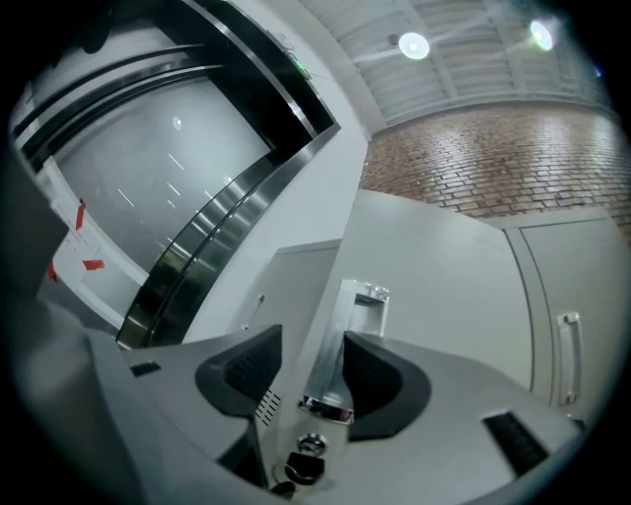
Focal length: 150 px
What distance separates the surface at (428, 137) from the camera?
1.301 metres
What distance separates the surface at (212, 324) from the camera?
0.352 metres
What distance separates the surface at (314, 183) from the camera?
0.815 metres
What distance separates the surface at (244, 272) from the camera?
0.454 metres
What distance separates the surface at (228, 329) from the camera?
0.382 metres
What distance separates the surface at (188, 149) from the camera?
0.479 metres
